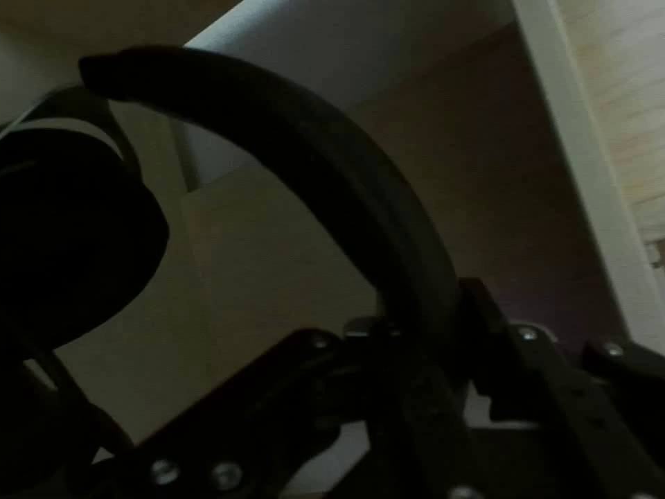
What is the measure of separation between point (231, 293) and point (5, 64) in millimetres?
338

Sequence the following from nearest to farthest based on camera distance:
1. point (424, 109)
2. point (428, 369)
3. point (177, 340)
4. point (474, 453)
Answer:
point (474, 453), point (428, 369), point (424, 109), point (177, 340)

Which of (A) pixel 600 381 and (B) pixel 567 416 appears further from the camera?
(A) pixel 600 381

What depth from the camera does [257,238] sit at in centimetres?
62.6

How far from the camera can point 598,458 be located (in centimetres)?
7.6

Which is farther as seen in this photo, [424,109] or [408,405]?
[424,109]

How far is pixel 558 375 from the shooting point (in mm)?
101

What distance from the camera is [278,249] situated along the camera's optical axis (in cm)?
61.3

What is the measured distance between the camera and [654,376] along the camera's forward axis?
0.108 metres

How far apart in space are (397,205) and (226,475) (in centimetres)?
7.2

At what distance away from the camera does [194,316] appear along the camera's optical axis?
633 mm

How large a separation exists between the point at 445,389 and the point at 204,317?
0.581m

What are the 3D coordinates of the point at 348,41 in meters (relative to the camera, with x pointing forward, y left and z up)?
(0.587, -0.019, 0.240)

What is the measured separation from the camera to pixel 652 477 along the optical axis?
7.2cm

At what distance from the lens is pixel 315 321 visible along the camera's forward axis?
1.923 feet

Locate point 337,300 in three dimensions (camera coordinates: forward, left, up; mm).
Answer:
(572, -6, -57)

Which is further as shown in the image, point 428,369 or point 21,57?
point 21,57

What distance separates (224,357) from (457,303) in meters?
0.539

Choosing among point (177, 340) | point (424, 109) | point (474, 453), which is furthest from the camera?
point (177, 340)

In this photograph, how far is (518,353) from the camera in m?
0.118

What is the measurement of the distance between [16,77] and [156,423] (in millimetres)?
390

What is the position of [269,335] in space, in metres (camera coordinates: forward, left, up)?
(0.613, 0.076, -0.104)

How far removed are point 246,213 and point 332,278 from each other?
0.473 ft
